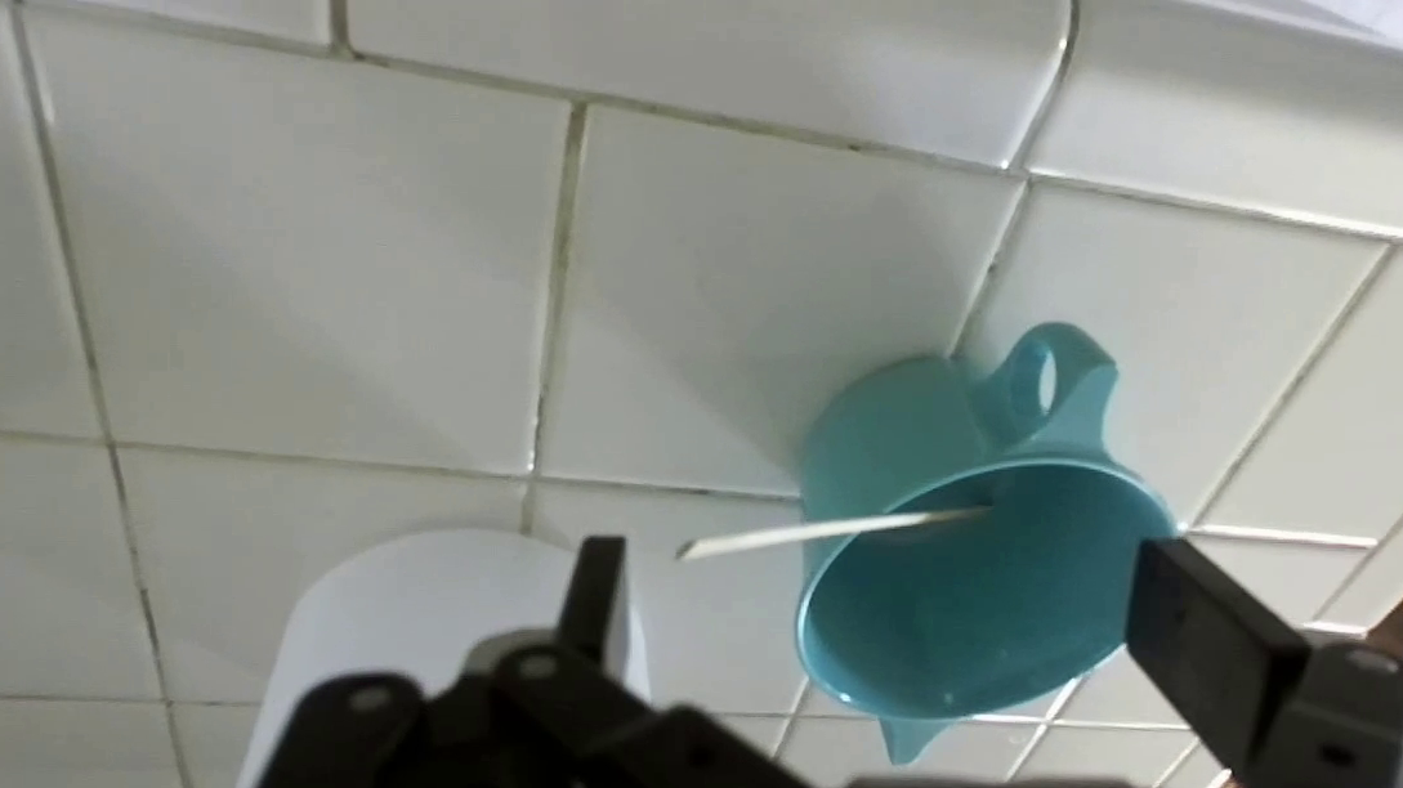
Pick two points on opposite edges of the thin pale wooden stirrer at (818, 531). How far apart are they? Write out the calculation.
True span ≈ 9.2 cm
Edges: (677, 552), (983, 507)
Apparent span = √((983 − 677)² + (552 − 507)²) = 309 px
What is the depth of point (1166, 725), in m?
0.40
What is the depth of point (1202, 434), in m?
0.30
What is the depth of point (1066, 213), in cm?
24.3
